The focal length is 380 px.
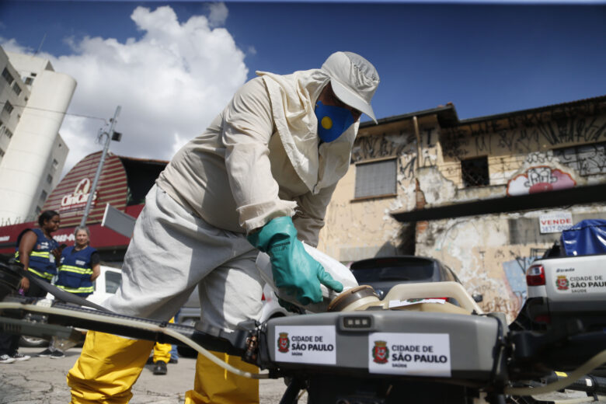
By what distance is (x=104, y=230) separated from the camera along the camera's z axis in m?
15.5

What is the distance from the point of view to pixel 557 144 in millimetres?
10820

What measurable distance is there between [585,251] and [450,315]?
5.88 m

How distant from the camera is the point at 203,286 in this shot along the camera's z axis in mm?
1608

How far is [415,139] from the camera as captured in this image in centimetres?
1226

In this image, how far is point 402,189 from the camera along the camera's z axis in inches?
464

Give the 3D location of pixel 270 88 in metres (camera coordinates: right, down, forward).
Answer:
(-0.12, -0.42, 1.38)

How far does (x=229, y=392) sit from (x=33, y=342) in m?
5.41

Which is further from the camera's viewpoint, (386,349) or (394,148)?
(394,148)

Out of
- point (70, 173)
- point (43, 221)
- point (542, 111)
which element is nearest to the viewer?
point (43, 221)

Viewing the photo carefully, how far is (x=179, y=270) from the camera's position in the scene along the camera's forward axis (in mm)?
1457

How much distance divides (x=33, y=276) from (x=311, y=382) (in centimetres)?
84

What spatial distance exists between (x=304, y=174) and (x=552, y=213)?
9.24m

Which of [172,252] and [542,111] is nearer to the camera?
[172,252]

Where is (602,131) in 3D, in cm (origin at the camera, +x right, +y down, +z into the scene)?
(837, -196, 1048)

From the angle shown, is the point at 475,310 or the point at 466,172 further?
the point at 466,172

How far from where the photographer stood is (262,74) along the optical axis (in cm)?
151

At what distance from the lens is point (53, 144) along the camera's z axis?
4112 cm

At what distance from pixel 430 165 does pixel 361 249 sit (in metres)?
3.31

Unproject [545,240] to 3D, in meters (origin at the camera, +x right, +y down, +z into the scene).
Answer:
(5.59, 0.89, 8.63)

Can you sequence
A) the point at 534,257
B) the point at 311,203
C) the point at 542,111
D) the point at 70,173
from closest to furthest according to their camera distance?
the point at 311,203 < the point at 534,257 < the point at 542,111 < the point at 70,173

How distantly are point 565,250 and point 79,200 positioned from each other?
19.8 metres

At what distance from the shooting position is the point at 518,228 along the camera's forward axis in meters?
9.02
